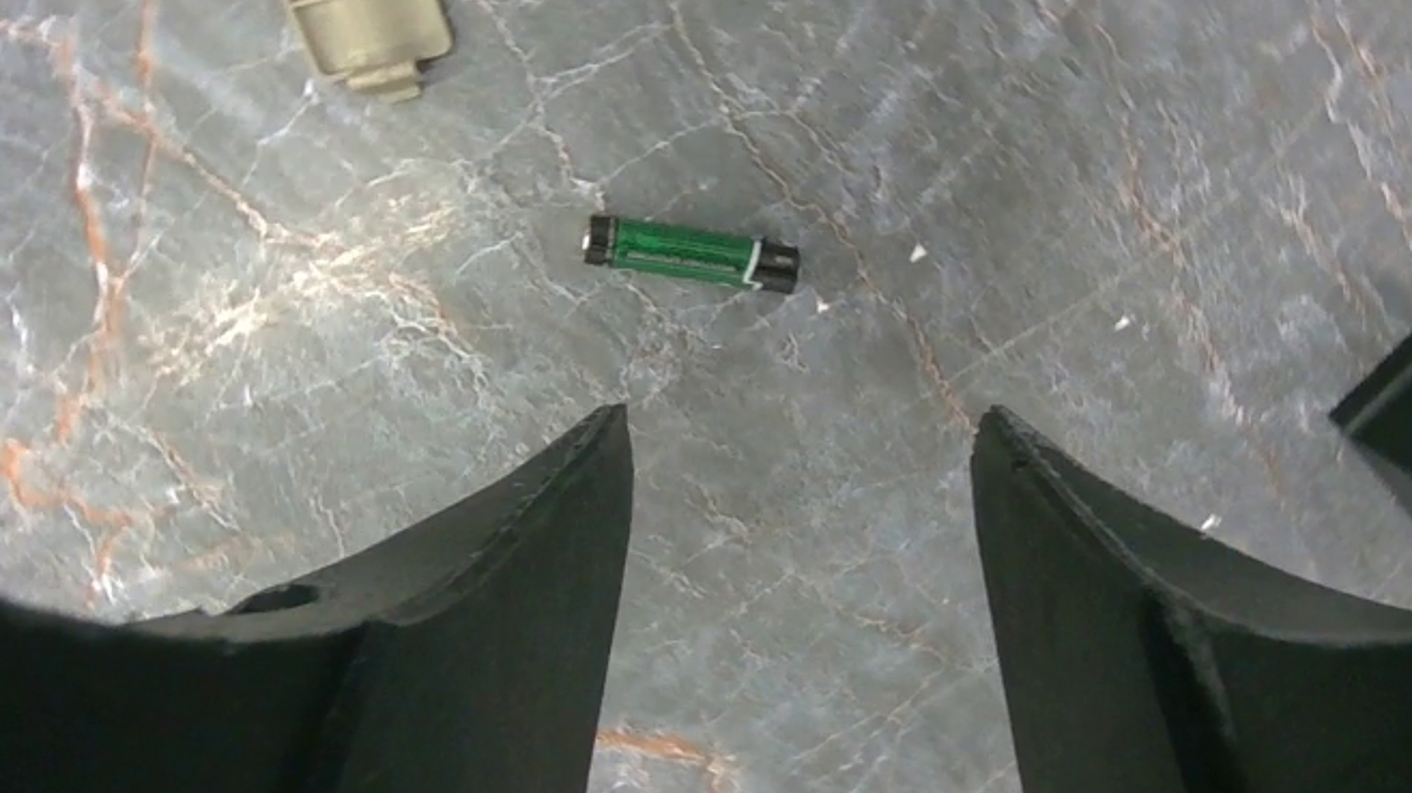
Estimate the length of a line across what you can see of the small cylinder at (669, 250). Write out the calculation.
True size ≈ 4.3 cm
Edges: (586, 238), (798, 270)
Apparent size = √((798 - 586)² + (270 - 238)²) = 214 px
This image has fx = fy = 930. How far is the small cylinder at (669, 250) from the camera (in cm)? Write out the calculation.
Distance = focal length × true size / apparent size = 930 × 4.3 / 214 = 18.7 cm
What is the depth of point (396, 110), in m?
0.168
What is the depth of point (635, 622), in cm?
22.1
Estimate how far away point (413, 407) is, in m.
0.189
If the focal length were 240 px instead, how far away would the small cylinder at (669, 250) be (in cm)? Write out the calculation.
Distance = focal length × true size / apparent size = 240 × 4.3 / 214 = 4.8 cm
